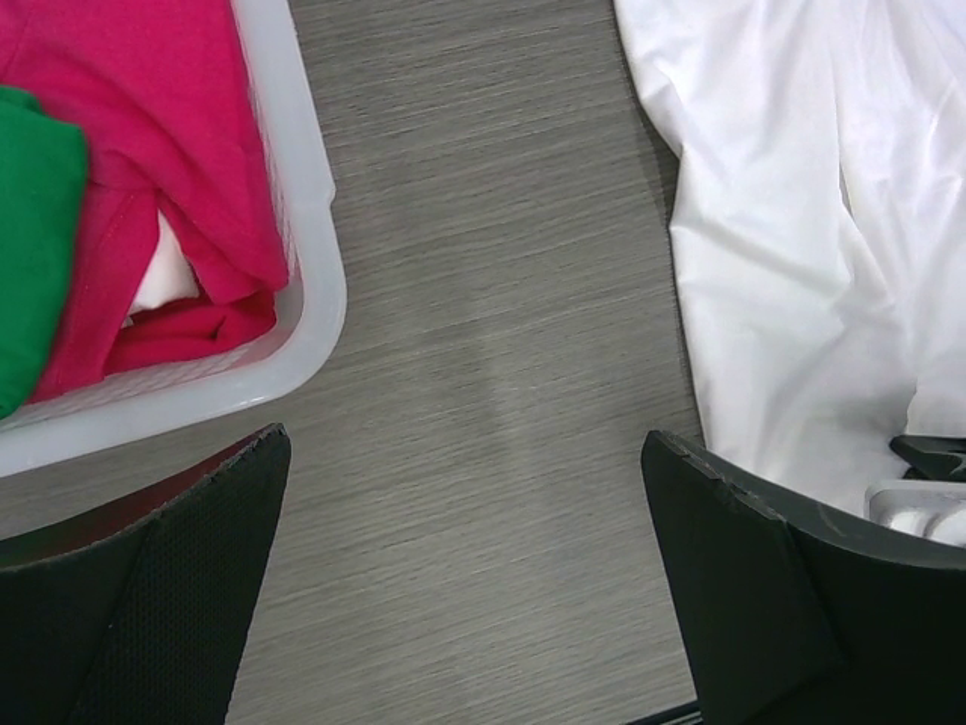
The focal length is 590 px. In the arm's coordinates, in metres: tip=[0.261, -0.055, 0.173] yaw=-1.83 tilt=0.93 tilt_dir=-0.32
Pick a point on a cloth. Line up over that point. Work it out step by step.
Cloth: pixel (41, 150)
Going straight down, the gripper lands at: (449, 415)
Gap right in the image ≈ -0.136 m
Gap up in the image ≈ 0.091 m
Image right, in the arm's axes = (cos(yaw), sin(yaw)) = (cos(-1.83), sin(-1.83)) = (-0.256, -0.967)
Image up, in the arm's axes = (-sin(yaw), cos(yaw)) = (0.967, -0.256)
Move = gap right · image right + gap up · image up = -0.136 · (-0.256, -0.967) + 0.091 · (0.967, -0.256) = (0.123, 0.108) m
Goal = tip + move = (0.261, -0.055) + (0.123, 0.108) = (0.384, 0.053) m
Distance to move = √(0.123² + 0.108²) = 0.164 m
Lined up already (within 0.02 m)? 0.164 ≥ 0.02, so no
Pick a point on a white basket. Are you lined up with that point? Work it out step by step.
White basket: pixel (142, 404)
Going straight down, the gripper lands at: (449, 415)
Gap right in the image ≈ -0.104 m
Gap up in the image ≈ 0.009 m
Image right, in the arm's axes = (cos(yaw), sin(yaw)) = (cos(-1.83), sin(-1.83)) = (-0.256, -0.967)
Image up, in the arm's axes = (-sin(yaw), cos(yaw)) = (0.967, -0.256)
Move = gap right · image right + gap up · image up = -0.104 · (-0.256, -0.967) + 0.009 · (0.967, -0.256) = (0.035, 0.098) m
Goal = tip + move = (0.261, -0.055) + (0.035, 0.098) = (0.296, 0.043) m
Distance to move = √(0.035² + 0.098²) = 0.104 m
Lined up (within 0.02 m)? 0.104 ≥ 0.02, so no
